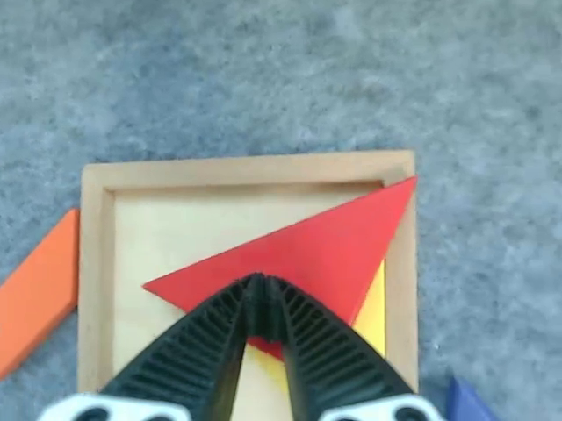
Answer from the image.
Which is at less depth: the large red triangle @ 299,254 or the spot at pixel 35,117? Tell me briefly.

The large red triangle @ 299,254 is closer to the camera.

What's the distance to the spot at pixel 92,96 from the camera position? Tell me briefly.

0.159 m or so.

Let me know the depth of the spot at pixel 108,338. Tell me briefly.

0.149 m, roughly.

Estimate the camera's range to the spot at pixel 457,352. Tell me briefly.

About 0.132 m from the camera.

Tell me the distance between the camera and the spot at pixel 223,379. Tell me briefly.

Depth: 0.090 m.

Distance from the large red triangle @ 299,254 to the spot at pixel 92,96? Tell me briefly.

Roughly 0.107 m.

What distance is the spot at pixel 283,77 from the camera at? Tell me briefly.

Approximately 0.146 m.

